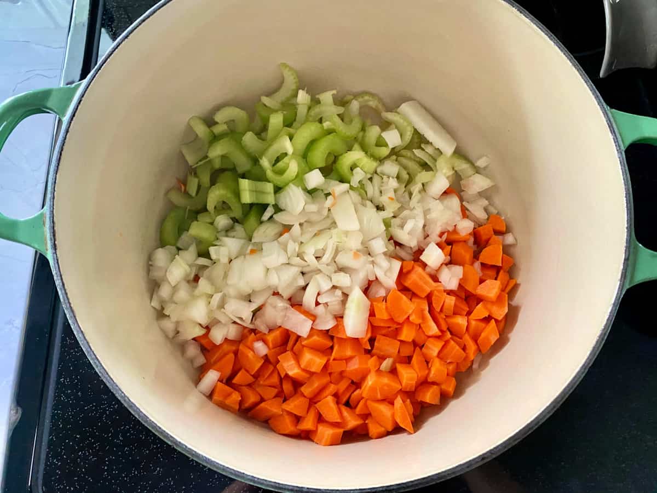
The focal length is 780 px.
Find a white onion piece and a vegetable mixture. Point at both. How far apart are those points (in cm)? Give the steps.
White onion piece: pixel (356, 313), depth: about 42.6 cm
Vegetable mixture: pixel (331, 263), depth: about 44.6 cm
Offset in the image plane: about 3.0 cm
Depth offset = 44.6 - 42.6 = 2.0 cm
Distance = sqrt(offset in the image plane^2 + depth offset^2) = sqrt(3.0^2 + 2.0^2) = 3.6 cm
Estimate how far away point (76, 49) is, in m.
0.47
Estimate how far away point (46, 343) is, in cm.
43.7
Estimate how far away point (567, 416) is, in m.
0.43
